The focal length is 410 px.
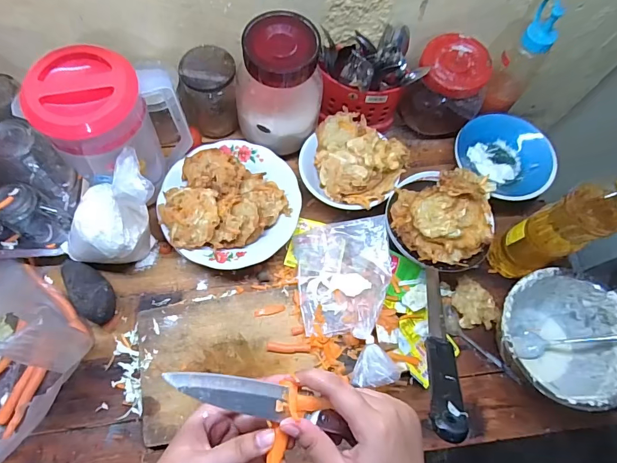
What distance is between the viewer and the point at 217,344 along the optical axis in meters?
0.559

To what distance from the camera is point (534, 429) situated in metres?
0.577

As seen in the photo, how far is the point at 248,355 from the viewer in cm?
56.2

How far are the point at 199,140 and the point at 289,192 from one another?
18.4 centimetres

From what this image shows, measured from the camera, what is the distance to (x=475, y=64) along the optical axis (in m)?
0.633

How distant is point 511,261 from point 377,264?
0.211 meters

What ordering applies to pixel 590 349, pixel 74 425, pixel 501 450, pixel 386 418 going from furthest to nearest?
pixel 501 450
pixel 590 349
pixel 74 425
pixel 386 418

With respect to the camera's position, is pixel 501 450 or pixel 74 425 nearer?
pixel 74 425

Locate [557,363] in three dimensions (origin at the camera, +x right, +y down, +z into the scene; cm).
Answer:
(35.6, 19.1, 60.7)

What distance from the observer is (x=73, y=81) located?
0.446 metres

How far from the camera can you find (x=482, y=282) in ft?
2.126

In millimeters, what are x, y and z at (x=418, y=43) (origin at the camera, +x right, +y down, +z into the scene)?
(174, -300, 674)

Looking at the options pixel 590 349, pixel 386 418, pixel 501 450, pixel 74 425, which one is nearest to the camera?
pixel 386 418

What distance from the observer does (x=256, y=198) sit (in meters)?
0.607

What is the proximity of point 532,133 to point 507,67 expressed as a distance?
10.9 cm

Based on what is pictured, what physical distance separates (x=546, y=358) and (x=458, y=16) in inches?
20.59

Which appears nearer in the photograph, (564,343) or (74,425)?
(74,425)

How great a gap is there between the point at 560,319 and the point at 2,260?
2.712ft

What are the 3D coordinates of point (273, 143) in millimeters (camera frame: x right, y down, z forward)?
(-57, -135, 628)

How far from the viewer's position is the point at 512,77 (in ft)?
2.175

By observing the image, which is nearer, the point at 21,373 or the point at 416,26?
the point at 21,373

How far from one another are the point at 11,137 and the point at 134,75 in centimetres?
24.4

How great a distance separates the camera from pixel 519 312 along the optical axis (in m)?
0.639
